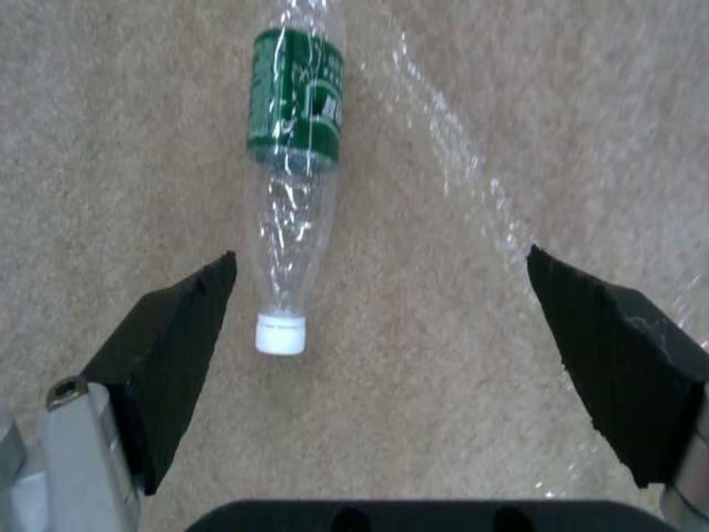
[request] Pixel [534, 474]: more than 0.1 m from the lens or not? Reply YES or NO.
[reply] YES
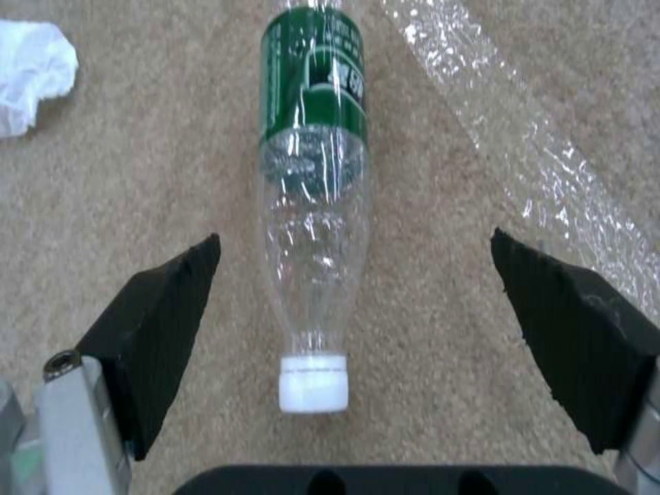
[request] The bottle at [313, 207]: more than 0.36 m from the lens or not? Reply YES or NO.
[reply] NO
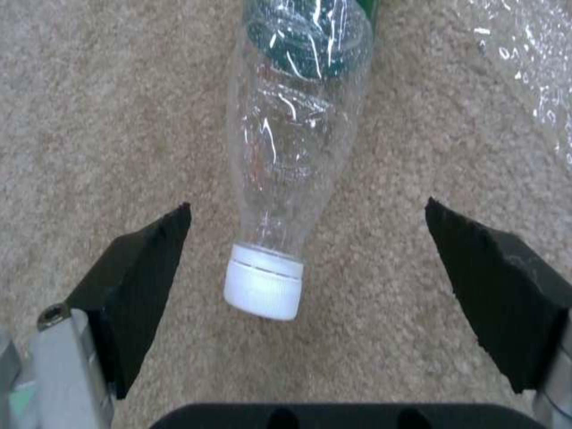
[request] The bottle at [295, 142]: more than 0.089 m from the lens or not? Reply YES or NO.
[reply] YES
